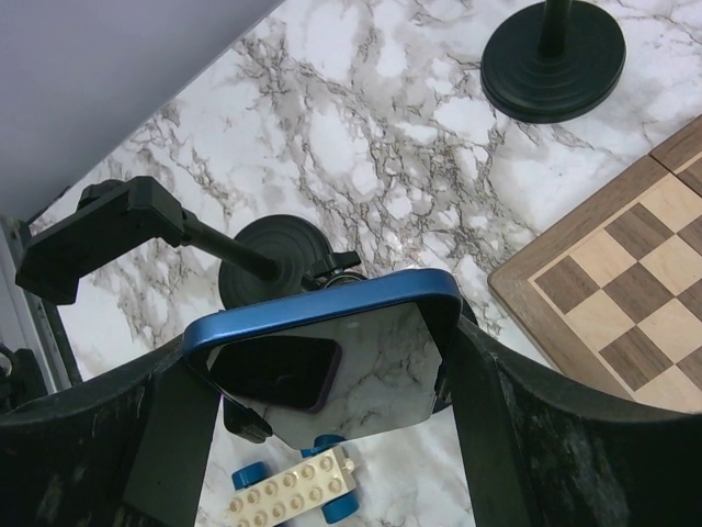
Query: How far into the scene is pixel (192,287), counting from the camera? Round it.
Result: 42 centimeters
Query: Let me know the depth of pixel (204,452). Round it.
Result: 12 centimeters
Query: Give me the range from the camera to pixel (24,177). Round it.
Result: 52 centimeters
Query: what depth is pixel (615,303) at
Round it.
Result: 28 centimeters
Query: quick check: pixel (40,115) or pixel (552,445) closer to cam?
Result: pixel (552,445)
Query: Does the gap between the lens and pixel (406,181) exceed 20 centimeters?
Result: yes
